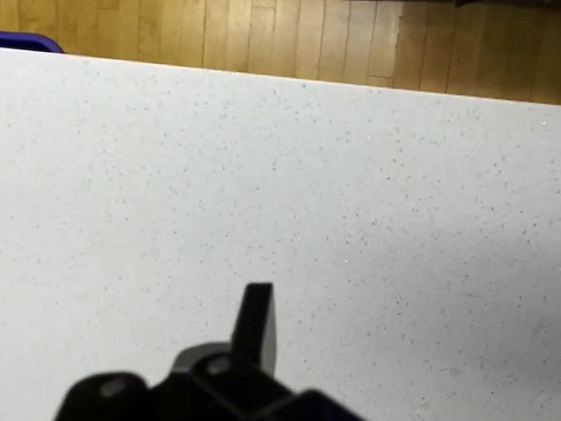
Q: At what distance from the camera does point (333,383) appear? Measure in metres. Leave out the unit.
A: 0.545
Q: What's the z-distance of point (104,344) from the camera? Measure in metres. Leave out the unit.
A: 0.626
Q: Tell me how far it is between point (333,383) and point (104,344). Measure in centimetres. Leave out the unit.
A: 24.4
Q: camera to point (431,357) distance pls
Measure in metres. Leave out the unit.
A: 0.508
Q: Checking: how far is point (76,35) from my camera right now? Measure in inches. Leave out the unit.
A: 62.1
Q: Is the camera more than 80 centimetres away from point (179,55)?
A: yes
